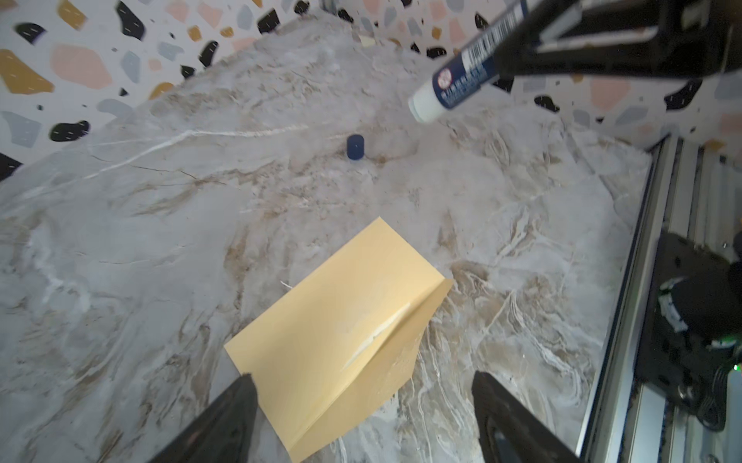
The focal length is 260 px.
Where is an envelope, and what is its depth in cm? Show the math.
Position in the image: (333, 333)
Opposite edges: (299, 283), (392, 395)
Apparent size = sqrt((392 - 299)^2 + (395 - 283)^2) = 146 px
True size: about 14.3 cm
Depth = focal length * true size / apparent size = 260 * 14.3 / 146 = 25.5 cm
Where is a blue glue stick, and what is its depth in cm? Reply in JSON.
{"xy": [461, 72], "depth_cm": 15.2}
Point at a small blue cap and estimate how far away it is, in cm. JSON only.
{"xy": [355, 147], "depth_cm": 36.8}
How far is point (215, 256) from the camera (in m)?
0.30
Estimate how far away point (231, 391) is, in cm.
8.4
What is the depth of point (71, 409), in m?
0.23
